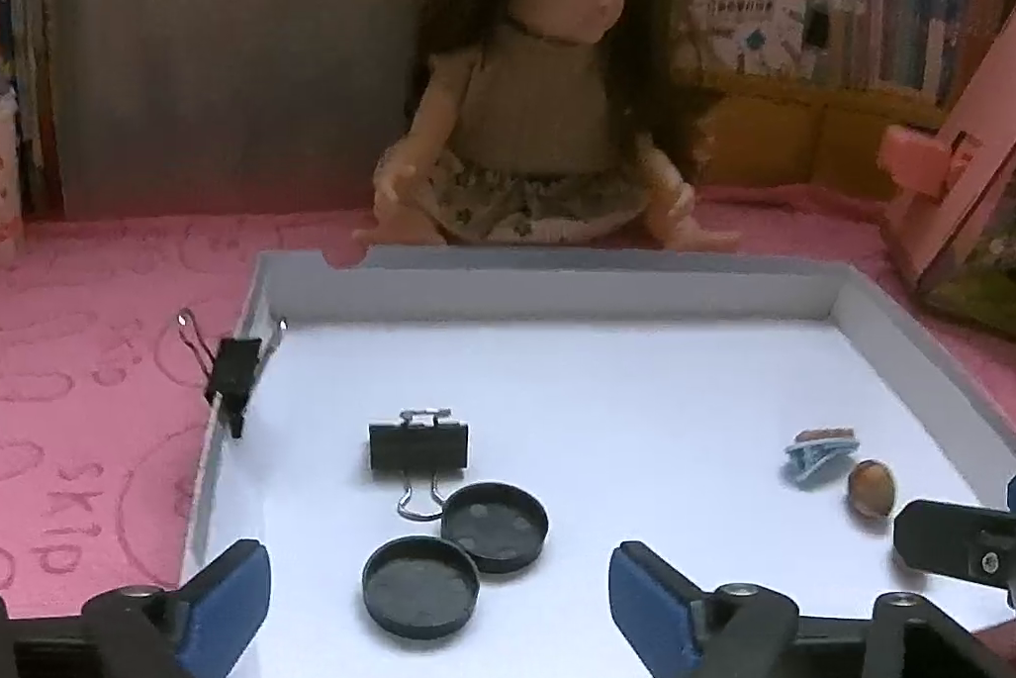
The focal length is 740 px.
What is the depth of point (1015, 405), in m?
0.315
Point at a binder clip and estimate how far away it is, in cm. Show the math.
Position in the image: (423, 444)
Endpoints: (370, 465), (466, 465)
Apparent size = 466 − 370 = 96 px
Real size ≈ 3.3 cm
Depth = focal length × real size / apparent size = 740 × 3.3 / 96 = 25.4 cm
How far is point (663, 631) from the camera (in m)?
0.108
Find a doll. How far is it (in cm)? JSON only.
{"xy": [549, 128], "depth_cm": 40.5}
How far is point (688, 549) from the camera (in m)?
0.234
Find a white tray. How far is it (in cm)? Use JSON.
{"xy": [643, 391], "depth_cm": 30.6}
